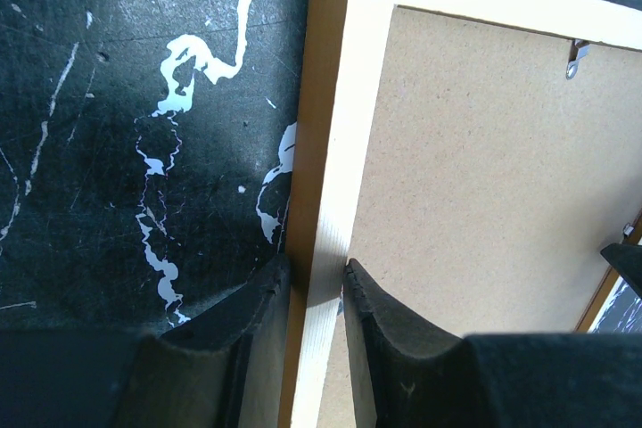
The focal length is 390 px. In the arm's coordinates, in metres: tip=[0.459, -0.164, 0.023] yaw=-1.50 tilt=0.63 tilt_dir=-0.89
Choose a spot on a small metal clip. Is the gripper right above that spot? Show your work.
Small metal clip: pixel (581, 45)
Spot straight below the gripper: (315, 263)
Gap right in the picture ~ 0.131 m
Gap up in the picture ~ 0.072 m
Picture right, in the arm's axes = (cos(yaw), sin(yaw)) = (cos(-1.50), sin(-1.50)) = (0.071, -0.997)
Picture up, in the arm's axes = (-sin(yaw), cos(yaw)) = (0.997, 0.071)
Move = gap right * picture right + gap up * picture up = 0.131 * (0.071, -0.997) + 0.072 * (0.997, 0.071) = (0.081, -0.125) m
Goal = tip + move = (0.459, -0.164) + (0.081, -0.125) = (0.540, -0.289) m
Length of the move = sqrt(0.081**2 + (-0.125)**2) = 0.149 m
Lined up (within 0.02 m)? 0.149 >= 0.02, so no
